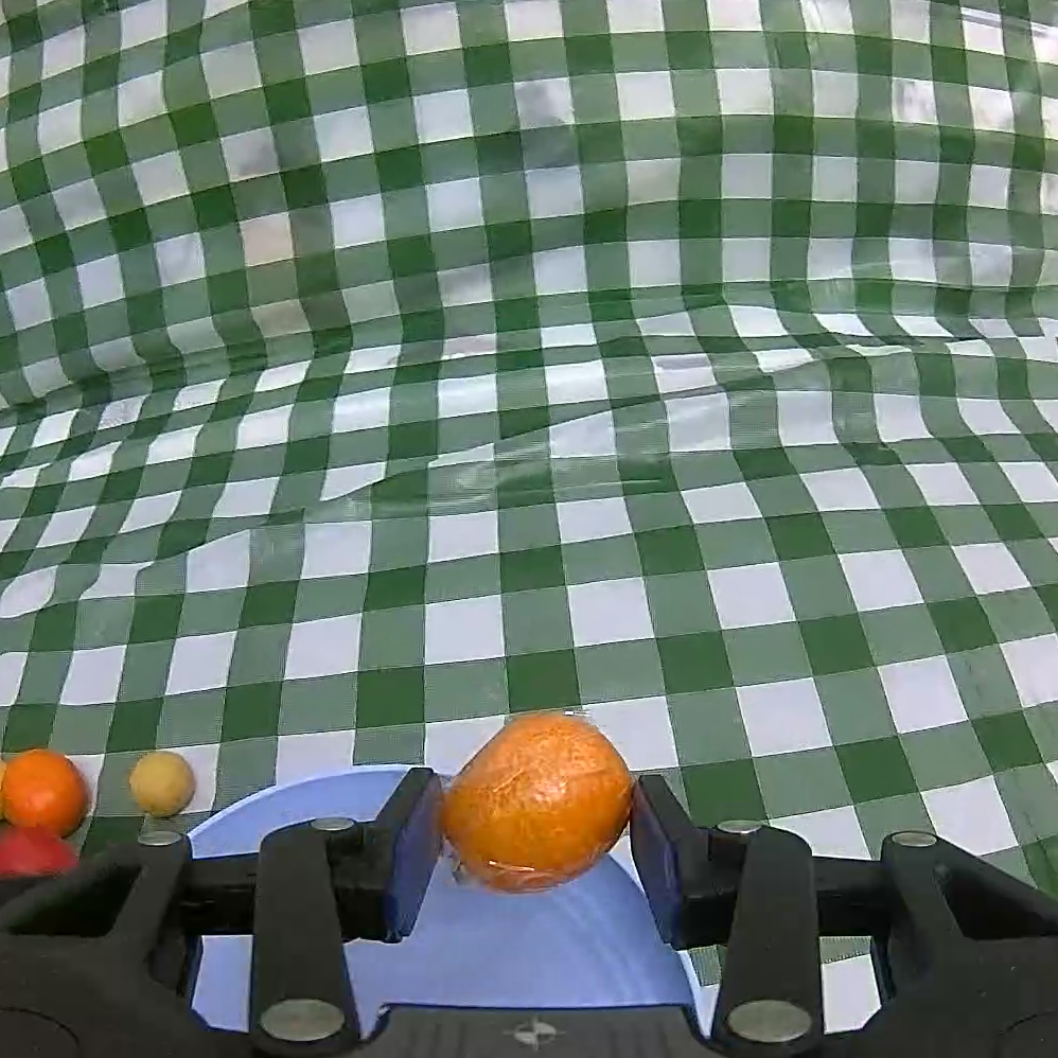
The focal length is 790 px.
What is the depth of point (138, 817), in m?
0.292
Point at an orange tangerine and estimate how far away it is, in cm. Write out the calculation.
Position in the image: (539, 804)
Endpoints: (465, 875), (608, 739)
Size in pixels = √((608 - 465)² + (875 - 739)²) = 197 px
True size ≈ 3.6 cm
Depth = focal length · true size / size in pixels = 790 · 3.6 / 197 = 14.4 cm
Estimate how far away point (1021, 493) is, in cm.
36.7
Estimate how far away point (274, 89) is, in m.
0.389
